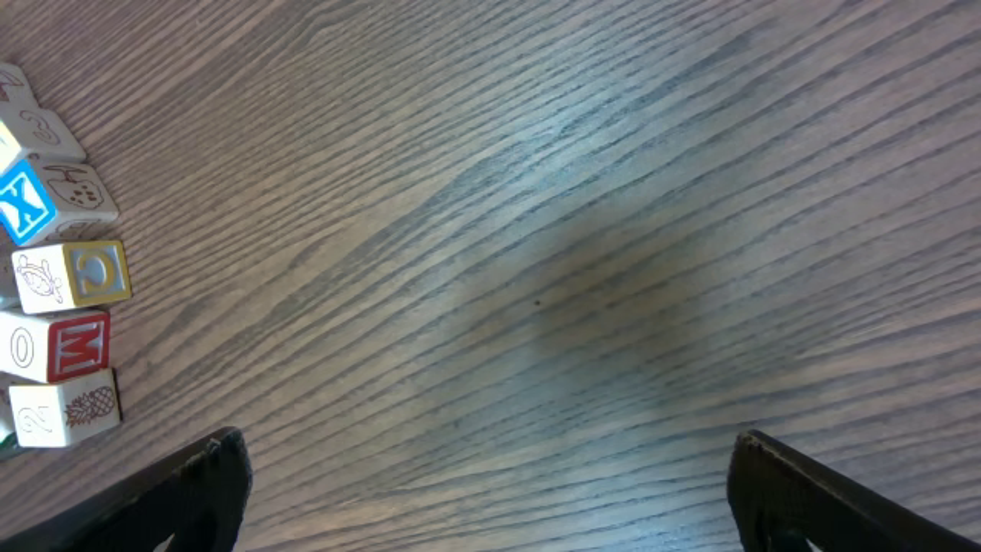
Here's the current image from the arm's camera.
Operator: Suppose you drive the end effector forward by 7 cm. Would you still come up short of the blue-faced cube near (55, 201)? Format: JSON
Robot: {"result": true}
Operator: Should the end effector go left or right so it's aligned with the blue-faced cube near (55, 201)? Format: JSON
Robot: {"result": "left"}
